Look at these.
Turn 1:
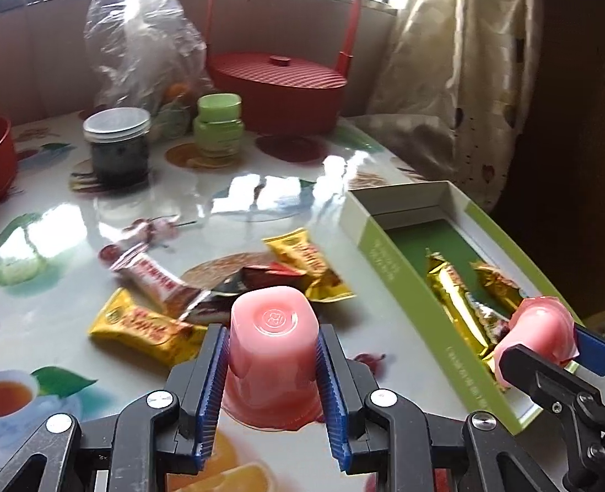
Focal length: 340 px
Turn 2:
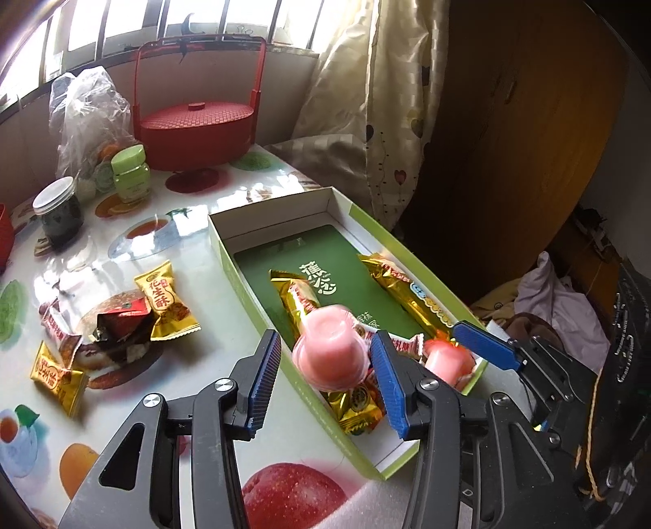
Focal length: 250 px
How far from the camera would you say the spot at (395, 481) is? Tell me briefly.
Roughly 12.1 centimetres from the viewpoint.
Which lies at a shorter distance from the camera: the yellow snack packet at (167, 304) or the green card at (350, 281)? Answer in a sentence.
Pretty sure it's the yellow snack packet.
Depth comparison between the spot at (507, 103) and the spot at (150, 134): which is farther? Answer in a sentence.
The spot at (507, 103) is the more distant one.
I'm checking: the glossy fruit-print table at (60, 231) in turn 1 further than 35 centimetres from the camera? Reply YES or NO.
NO.
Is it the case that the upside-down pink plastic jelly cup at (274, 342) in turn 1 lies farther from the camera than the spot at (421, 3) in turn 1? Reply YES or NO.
NO.
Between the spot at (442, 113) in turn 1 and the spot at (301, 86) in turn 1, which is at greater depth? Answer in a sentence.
That would be the spot at (442, 113) in turn 1.
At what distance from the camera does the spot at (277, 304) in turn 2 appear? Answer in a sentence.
That's 20.3 centimetres.
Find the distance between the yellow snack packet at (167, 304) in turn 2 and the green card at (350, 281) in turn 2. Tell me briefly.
Close to 16.1 centimetres.
